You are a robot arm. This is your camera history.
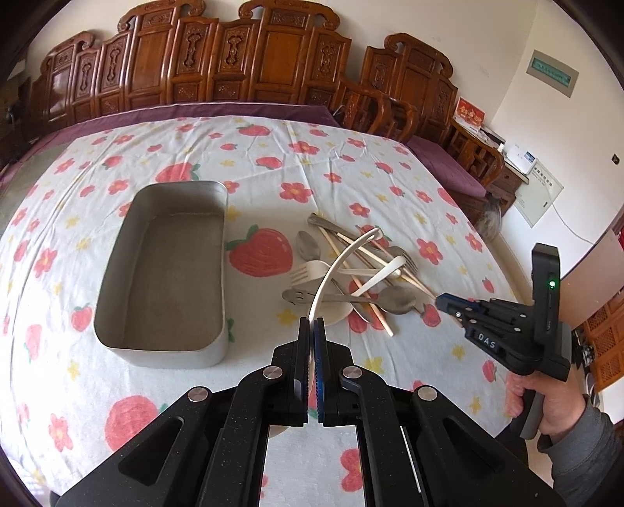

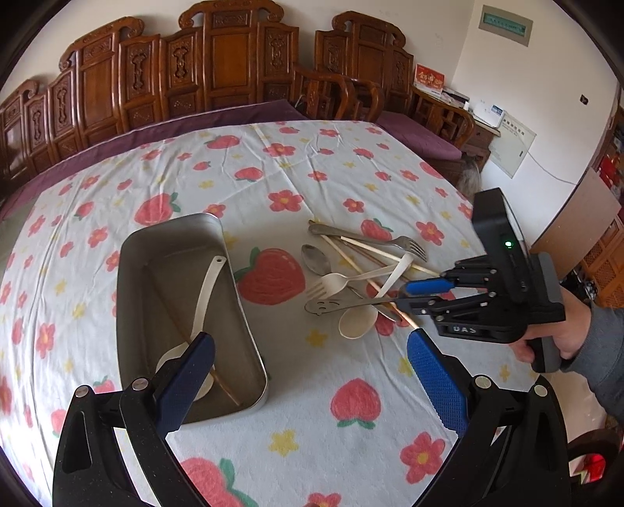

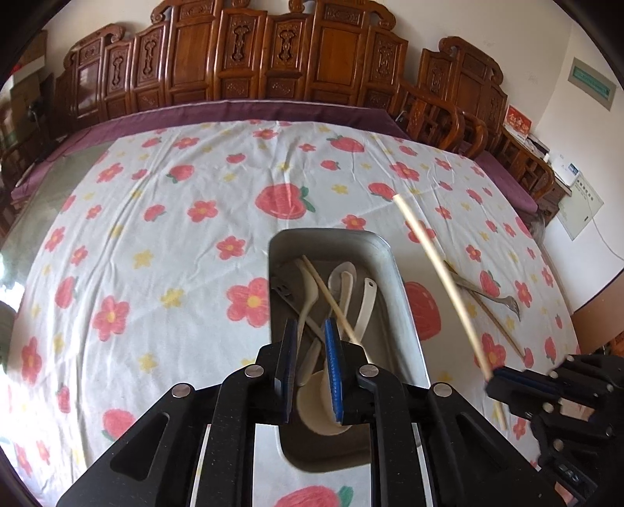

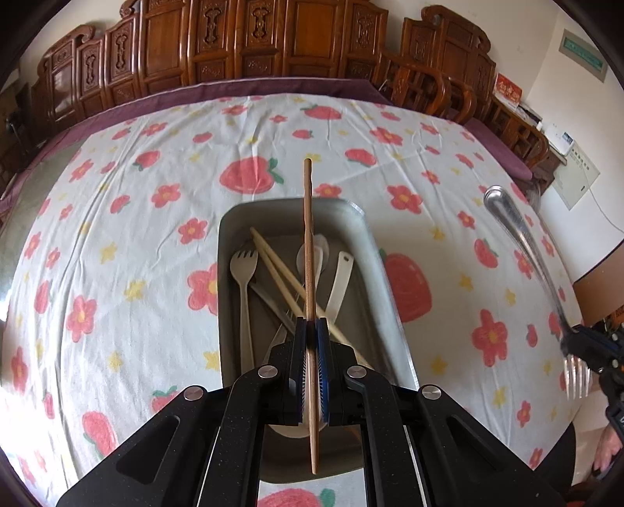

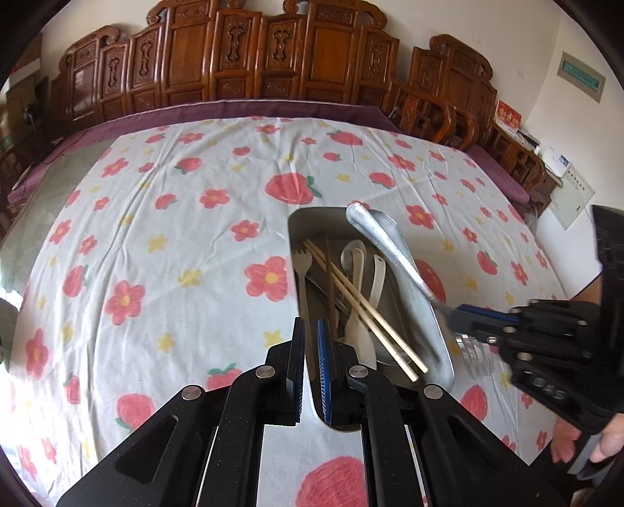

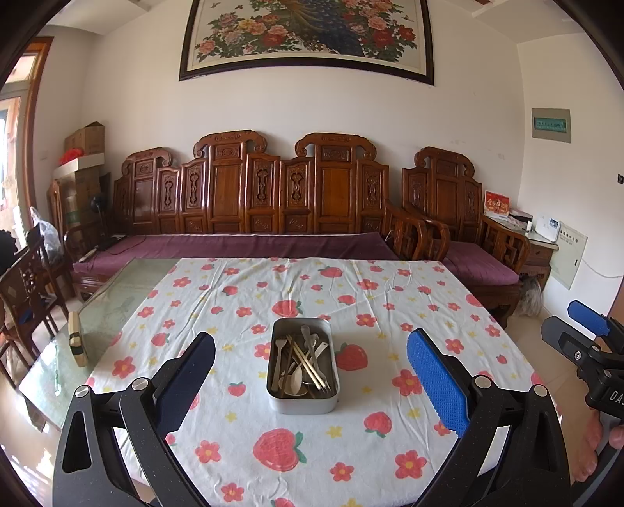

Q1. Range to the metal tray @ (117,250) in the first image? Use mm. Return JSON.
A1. {"estimate_mm": 185}

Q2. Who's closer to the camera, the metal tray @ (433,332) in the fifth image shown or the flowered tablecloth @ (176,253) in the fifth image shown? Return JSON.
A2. {"estimate": "metal tray"}

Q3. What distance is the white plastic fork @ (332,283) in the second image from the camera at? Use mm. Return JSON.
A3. {"estimate_mm": 263}

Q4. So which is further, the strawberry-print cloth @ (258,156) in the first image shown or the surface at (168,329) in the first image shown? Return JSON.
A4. {"estimate": "strawberry-print cloth @ (258,156) in the first image shown"}

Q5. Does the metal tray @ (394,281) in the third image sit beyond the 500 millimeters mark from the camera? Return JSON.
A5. {"estimate": false}

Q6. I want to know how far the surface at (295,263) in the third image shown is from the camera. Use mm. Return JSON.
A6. {"estimate_mm": 265}

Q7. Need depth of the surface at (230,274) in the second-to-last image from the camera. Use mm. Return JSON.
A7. {"estimate_mm": 247}

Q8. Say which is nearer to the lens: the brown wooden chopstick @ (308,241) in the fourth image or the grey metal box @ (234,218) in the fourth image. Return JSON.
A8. {"estimate": "brown wooden chopstick"}

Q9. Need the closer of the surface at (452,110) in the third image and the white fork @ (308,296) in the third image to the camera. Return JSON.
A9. {"estimate": "white fork @ (308,296) in the third image"}

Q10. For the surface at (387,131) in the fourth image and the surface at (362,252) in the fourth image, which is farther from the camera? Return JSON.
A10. {"estimate": "surface at (387,131) in the fourth image"}

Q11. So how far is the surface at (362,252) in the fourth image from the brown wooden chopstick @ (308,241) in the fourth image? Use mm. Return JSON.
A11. {"estimate_mm": 82}

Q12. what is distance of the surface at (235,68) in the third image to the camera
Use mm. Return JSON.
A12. {"estimate_mm": 796}

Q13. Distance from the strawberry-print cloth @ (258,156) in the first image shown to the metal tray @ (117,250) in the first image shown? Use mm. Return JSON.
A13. {"estimate_mm": 325}

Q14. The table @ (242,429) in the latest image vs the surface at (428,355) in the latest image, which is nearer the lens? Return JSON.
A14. {"estimate": "surface at (428,355) in the latest image"}

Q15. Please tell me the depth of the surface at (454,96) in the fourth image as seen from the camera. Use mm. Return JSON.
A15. {"estimate_mm": 644}

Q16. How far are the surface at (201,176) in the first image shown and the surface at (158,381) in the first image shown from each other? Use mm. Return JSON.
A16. {"estimate_mm": 320}

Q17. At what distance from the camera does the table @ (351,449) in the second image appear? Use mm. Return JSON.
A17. {"estimate_mm": 171}

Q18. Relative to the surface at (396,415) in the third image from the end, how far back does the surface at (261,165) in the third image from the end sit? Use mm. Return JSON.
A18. {"estimate_mm": 245}

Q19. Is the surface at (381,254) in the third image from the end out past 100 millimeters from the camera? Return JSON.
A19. {"estimate": true}

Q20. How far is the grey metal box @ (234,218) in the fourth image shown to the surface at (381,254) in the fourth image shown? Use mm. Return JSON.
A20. {"estimate_mm": 155}

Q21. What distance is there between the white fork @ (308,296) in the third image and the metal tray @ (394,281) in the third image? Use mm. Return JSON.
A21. {"estimate_mm": 85}

